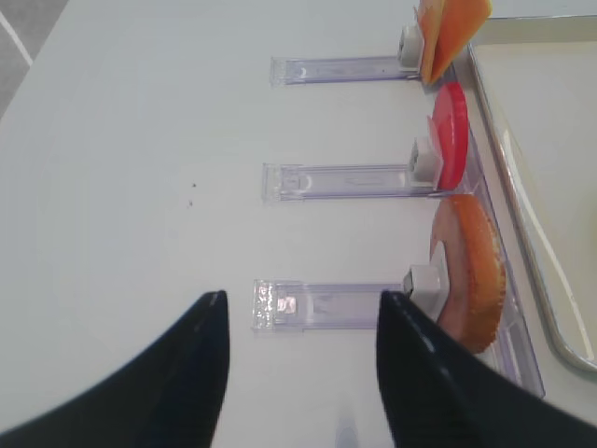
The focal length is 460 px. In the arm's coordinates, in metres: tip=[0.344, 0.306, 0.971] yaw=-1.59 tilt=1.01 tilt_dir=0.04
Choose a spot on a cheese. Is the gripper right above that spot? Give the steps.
Cheese: pixel (451, 28)
Going straight down, the gripper lands at: (330, 439)
Error right in the picture: about 0.126 m
Error up in the picture: about 0.320 m
Picture right, in the arm's axes = (cos(yaw), sin(yaw)) = (cos(-1.59), sin(-1.59)) = (-0.019, -1.000)
Picture up, in the arm's axes = (-sin(yaw), cos(yaw)) = (1.000, -0.019)
Move = error right * picture right + error up * picture up = 0.126 * (-0.019, -1.000) + 0.320 * (1.000, -0.019) = (0.318, -0.132) m
Target = tip + move = (0.344, 0.306) + (0.318, -0.132) = (0.662, 0.174) m
Length of the move = sqrt(0.318^2 + (-0.132)^2) = 0.344 m
Lined up (within 0.02 m)? 0.344 >= 0.02, so no
